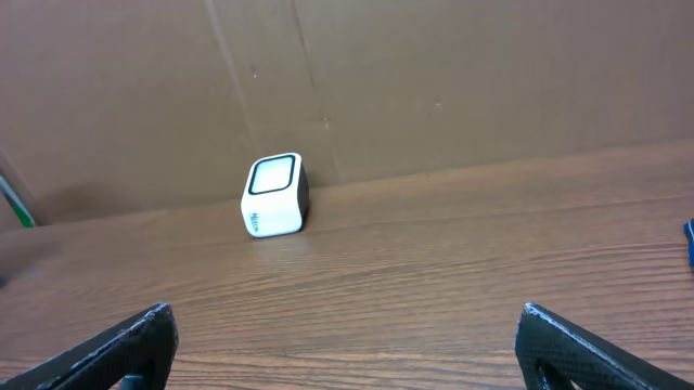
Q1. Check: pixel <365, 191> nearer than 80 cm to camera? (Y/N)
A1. Y

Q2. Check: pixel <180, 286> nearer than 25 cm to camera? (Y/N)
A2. N

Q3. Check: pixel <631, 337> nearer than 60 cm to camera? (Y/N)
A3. Y

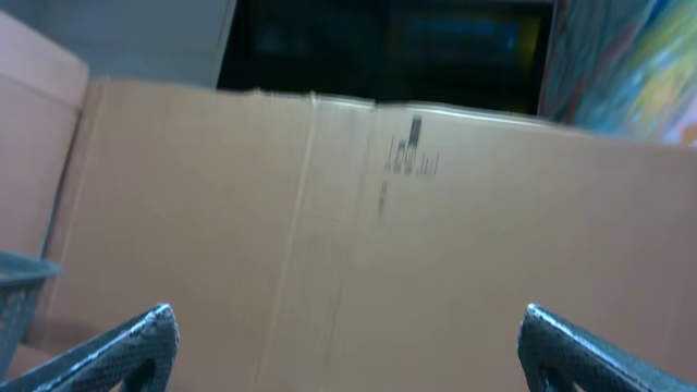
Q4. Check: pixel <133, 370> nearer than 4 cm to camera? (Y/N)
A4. N

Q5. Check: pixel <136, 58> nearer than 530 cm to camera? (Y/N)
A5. Y

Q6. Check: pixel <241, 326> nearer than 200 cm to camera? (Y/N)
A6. Y

